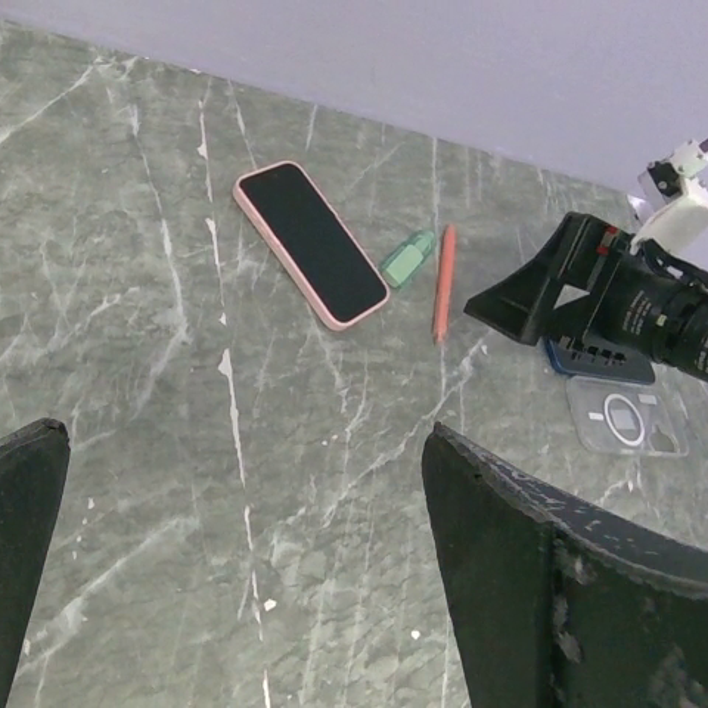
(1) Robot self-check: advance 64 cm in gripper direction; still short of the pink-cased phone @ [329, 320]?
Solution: no
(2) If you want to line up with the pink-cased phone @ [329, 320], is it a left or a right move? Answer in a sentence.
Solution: Pretty sure it's right.
